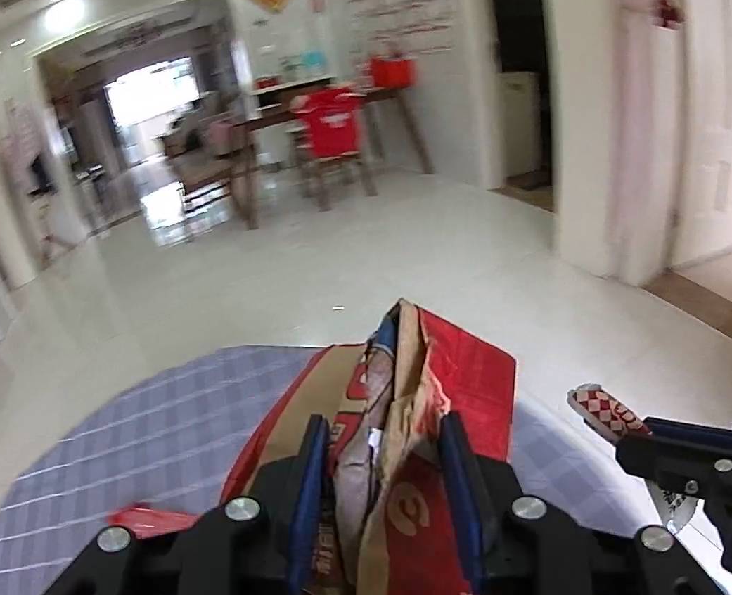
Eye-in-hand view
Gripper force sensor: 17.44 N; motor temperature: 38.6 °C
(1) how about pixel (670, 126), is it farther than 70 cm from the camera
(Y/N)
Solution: Y.
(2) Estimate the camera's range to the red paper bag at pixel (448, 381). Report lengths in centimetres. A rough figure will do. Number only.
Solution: 13
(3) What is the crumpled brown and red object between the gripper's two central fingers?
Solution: It is a paper bag.
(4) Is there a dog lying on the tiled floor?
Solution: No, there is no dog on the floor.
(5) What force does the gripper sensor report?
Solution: The gripper force sensor reports 17.44 N.
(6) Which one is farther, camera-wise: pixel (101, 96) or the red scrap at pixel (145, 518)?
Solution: pixel (101, 96)
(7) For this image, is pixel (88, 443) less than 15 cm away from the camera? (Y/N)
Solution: N.
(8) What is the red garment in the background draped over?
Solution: A chair
